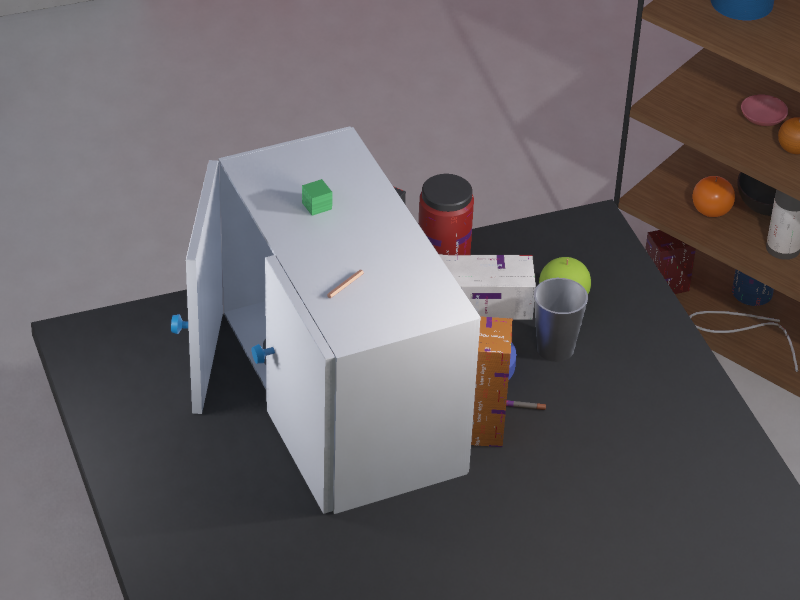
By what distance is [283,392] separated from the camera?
320.0cm

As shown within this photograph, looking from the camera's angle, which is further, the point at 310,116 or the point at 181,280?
the point at 310,116

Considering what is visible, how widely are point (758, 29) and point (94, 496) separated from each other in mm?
1646

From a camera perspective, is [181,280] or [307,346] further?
[181,280]

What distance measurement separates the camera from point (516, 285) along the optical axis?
3.43 metres

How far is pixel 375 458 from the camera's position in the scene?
3130mm

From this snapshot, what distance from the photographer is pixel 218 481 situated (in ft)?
10.53

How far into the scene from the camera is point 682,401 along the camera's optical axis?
11.006 feet

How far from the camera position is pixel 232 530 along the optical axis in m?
3.14

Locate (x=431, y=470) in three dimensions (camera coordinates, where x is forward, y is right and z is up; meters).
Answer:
(3.196, 0.044, -0.237)

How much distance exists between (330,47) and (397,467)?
7.403 feet

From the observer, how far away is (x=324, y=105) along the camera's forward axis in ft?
16.74

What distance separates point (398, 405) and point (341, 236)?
0.25 m

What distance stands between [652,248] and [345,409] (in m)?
1.67

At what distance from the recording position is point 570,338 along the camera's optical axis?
11.075 feet

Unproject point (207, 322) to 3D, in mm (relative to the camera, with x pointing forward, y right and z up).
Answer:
(3282, -275, -32)

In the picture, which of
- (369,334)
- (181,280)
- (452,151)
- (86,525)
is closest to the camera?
(369,334)
